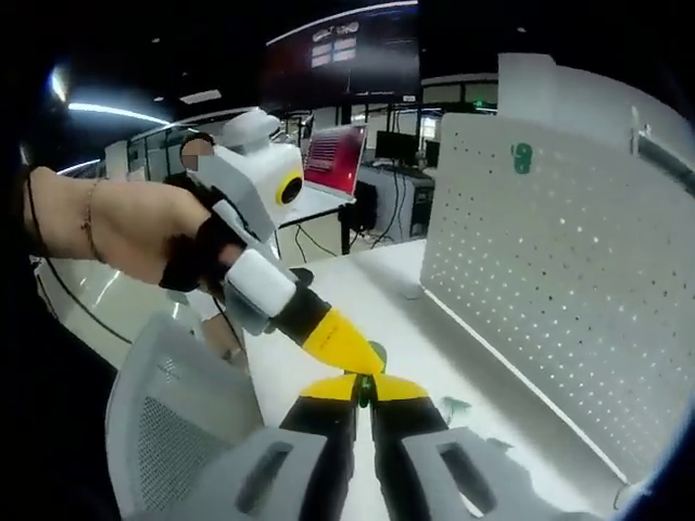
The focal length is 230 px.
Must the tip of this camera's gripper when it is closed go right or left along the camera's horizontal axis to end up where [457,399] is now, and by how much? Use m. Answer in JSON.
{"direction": "right", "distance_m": 0.127}

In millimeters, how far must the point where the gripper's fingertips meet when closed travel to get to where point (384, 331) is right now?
277

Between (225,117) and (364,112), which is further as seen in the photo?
(364,112)

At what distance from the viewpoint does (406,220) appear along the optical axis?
2.365 m

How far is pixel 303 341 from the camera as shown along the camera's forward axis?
10.6 centimetres

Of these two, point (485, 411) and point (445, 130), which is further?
point (445, 130)

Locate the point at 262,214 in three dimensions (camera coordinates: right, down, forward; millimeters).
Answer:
(-68, -36, 144)

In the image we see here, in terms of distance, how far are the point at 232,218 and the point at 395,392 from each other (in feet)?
0.379

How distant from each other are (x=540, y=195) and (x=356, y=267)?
44.6 centimetres

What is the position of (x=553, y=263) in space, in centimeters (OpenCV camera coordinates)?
(25.3, -0.5, 22.5)

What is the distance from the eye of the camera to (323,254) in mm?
2156

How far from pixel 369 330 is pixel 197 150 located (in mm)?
368

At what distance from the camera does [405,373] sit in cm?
31.9

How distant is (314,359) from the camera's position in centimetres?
33.6

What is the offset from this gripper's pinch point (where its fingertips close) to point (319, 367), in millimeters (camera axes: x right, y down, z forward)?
(-75, 99, 195)

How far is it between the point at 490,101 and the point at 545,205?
3.674 m

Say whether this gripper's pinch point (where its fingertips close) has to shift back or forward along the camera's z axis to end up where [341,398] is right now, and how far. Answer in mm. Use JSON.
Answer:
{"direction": "back", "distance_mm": 50}

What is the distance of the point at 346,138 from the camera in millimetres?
653

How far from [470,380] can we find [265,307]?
33.6 centimetres

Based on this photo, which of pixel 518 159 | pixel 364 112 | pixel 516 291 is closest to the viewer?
pixel 518 159

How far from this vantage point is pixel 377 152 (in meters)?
2.650

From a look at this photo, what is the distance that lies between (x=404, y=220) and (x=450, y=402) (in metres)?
2.244

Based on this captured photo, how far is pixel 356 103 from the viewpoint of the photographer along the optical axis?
52.4 cm

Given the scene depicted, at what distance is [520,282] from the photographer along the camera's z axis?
279 mm

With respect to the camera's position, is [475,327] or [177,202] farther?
[475,327]

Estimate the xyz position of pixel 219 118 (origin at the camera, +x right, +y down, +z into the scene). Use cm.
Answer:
(-332.3, -347.4, 378.1)

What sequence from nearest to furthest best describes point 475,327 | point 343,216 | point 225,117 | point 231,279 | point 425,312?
point 231,279, point 475,327, point 425,312, point 343,216, point 225,117
